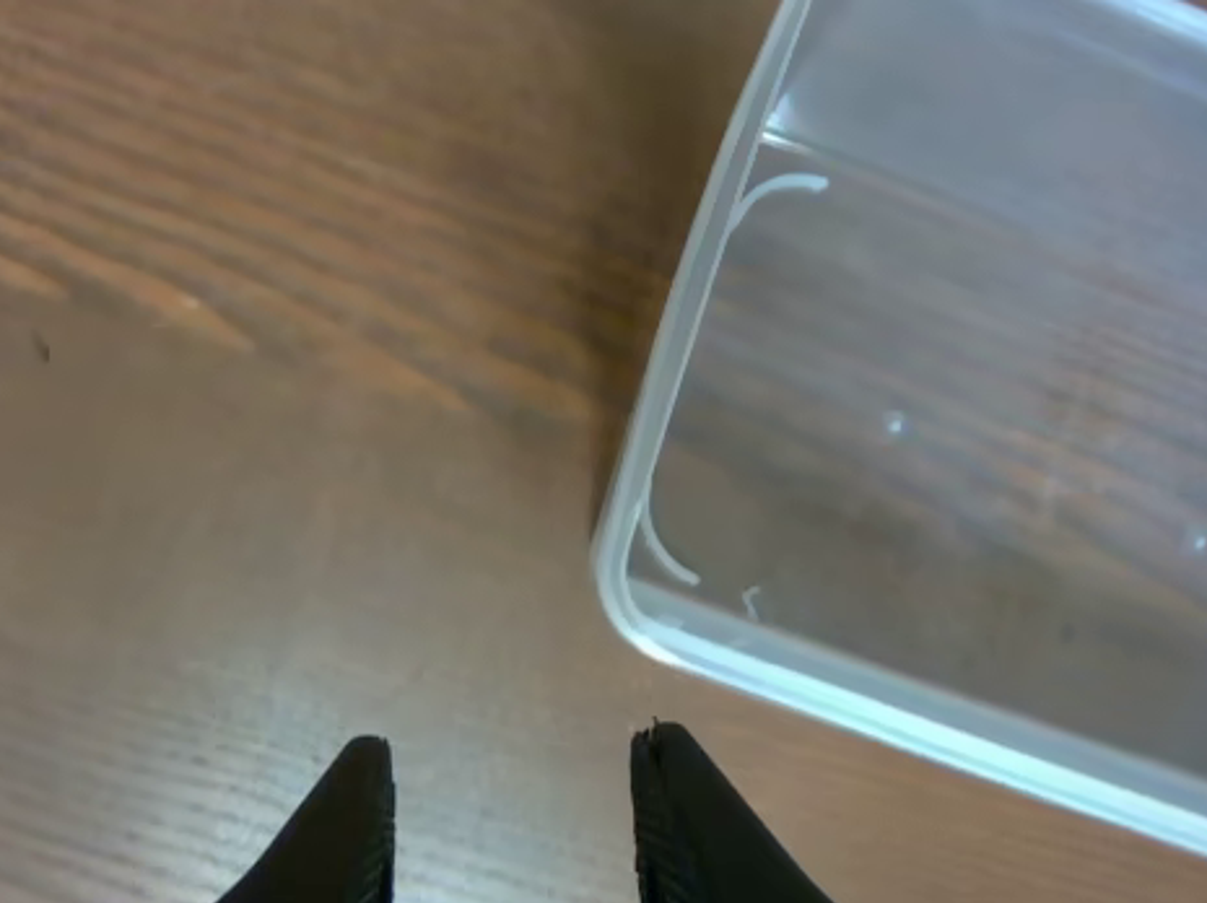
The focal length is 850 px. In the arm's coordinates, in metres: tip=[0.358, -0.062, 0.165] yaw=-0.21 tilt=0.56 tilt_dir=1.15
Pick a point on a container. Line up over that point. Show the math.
Container: at (992, 509)
Where the gripper would land: (476, 623)
Offset right in the picture ≈ 0.178 m
Offset up in the picture ≈ 0.039 m
Picture right, in the arm's axes = (cos(yaw), sin(yaw)) = (cos(-0.21), sin(-0.21)) = (0.978, -0.208)
Picture up, in the arm's axes = (-sin(yaw), cos(yaw)) = (0.208, 0.978)
Move = offset right · picture right + offset up · picture up = 0.178 · (0.978, -0.208) + 0.039 · (0.208, 0.978) = (0.182, 0.001) m
New position = tip + move = (0.358, -0.062) + (0.182, 0.001) = (0.540, -0.061) m
Length of the move = √(0.182² + 0.001²) = 0.182 m
Lined up before moving (within 0.02 m)? 0.182 ≥ 0.02, so no
